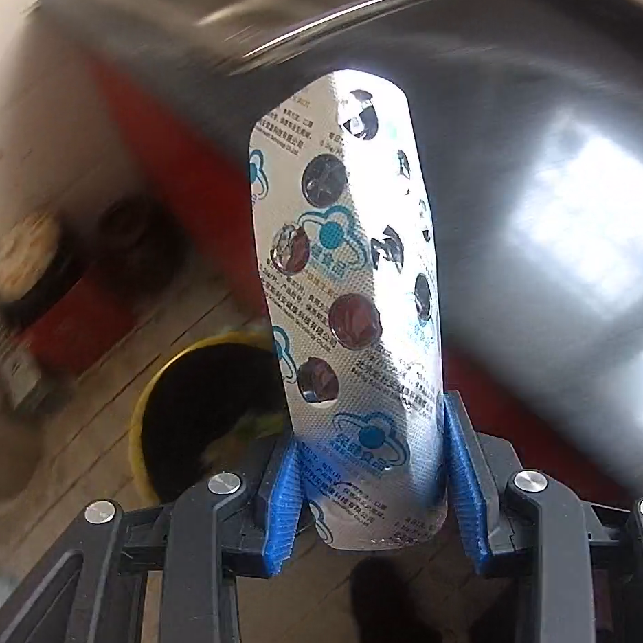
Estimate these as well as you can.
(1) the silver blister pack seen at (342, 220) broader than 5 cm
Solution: No.
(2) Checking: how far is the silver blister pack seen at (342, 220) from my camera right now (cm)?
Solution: The depth is 8.8 cm.
